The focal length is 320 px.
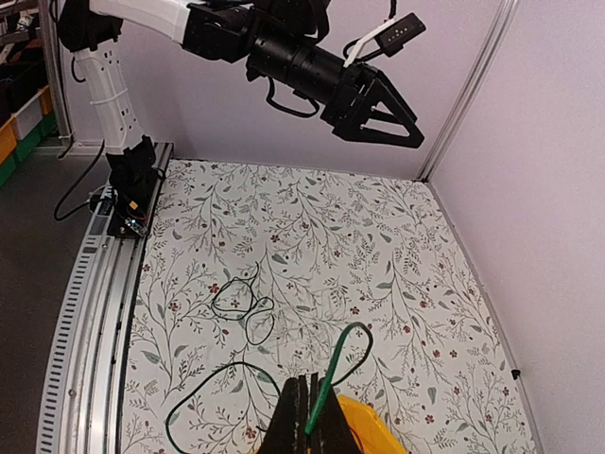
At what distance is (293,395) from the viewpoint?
79 millimetres

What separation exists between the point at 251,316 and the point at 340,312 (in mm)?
155

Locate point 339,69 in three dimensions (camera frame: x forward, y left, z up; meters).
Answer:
(0.305, -0.037, 0.160)

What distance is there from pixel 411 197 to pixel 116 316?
735 mm

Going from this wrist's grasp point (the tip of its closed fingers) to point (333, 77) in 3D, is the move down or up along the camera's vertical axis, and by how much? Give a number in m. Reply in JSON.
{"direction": "up", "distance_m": 0.203}

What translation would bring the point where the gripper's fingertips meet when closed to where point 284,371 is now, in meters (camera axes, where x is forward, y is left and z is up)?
(0.363, 0.032, -0.171)

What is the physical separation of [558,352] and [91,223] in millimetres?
945

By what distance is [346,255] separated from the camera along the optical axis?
0.64 m

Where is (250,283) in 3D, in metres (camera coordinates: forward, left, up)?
(0.550, 0.094, -0.102)

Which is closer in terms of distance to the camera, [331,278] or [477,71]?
[331,278]

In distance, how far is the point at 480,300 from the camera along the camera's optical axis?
631 millimetres

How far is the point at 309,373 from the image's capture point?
0.46 metres

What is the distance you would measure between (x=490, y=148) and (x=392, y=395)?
596mm

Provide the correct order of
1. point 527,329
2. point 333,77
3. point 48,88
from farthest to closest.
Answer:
point 48,88 > point 527,329 > point 333,77

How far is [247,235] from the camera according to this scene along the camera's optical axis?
622 millimetres

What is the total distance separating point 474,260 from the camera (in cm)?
72.4

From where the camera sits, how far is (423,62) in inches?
26.80

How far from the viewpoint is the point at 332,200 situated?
745 millimetres

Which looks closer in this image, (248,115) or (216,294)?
(216,294)

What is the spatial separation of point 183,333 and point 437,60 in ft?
2.62

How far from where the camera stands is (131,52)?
57.7 centimetres

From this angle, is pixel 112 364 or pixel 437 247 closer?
pixel 112 364

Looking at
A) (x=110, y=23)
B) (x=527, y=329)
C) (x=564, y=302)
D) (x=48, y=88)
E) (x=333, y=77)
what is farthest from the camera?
(x=48, y=88)

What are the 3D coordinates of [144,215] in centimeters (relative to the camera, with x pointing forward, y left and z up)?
(57.3, 31.0, 1.8)

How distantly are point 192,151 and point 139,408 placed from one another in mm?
631

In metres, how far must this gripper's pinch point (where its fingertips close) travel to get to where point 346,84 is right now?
0.27

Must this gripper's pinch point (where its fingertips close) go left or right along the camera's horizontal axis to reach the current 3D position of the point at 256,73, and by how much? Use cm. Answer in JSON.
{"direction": "left", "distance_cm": 5.5}
